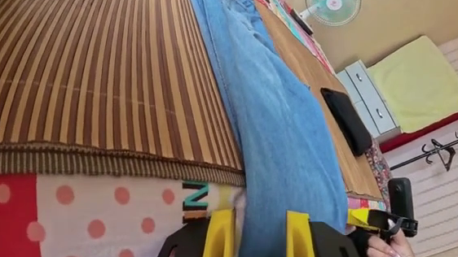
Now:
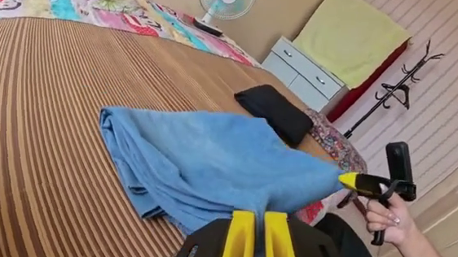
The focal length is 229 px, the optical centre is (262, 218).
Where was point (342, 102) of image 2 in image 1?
[392, 140]
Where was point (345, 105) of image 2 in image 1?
[393, 144]
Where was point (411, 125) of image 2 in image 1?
[444, 187]
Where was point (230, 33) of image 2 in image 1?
[318, 37]
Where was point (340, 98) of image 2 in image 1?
[391, 136]
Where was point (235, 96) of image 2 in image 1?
[322, 89]
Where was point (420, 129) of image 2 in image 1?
[451, 194]
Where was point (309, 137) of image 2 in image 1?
[364, 156]
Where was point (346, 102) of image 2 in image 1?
[395, 142]
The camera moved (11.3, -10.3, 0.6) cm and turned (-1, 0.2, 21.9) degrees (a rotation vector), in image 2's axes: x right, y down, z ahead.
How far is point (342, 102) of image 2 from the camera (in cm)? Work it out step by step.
Same point in image 1: (392, 140)
Lens distortion: too large to triangulate
Depth by eye ≈ 213.0 cm
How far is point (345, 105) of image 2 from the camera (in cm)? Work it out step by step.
Same point in image 1: (393, 144)
Lens distortion: too large to triangulate
Depth by eye ≈ 216.1 cm
